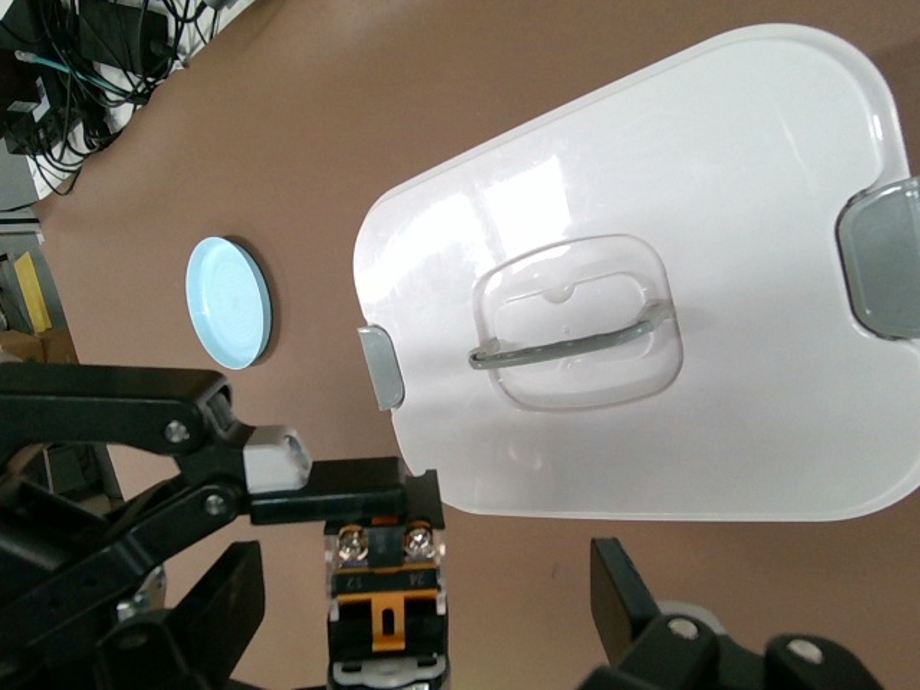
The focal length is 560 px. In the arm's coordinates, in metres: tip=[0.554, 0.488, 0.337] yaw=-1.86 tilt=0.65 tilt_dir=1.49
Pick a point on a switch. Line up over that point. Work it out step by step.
Switch: pixel (381, 604)
Going straight down, the gripper lands at: (426, 549)
Error right in the picture ≈ 0.003 m
Error up in the picture ≈ -0.003 m
Picture right, in the arm's axes = (cos(yaw), sin(yaw)) = (cos(-1.86), sin(-1.86)) = (-0.285, -0.958)
Picture up, in the arm's axes = (-sin(yaw), cos(yaw)) = (0.958, -0.285)
Move = error right × picture right + error up × picture up = 0.003 × (-0.285, -0.958) + (-0.003) × (0.958, -0.285) = (-0.004, -0.002) m
New position = tip + move = (0.554, 0.488) + (-0.004, -0.002) = (0.550, 0.486) m
Length of the move = √((-0.004)² + (-0.002)²) = 0.004 m
Lined up already (within 0.02 m)? 0.004 < 0.02, so yes
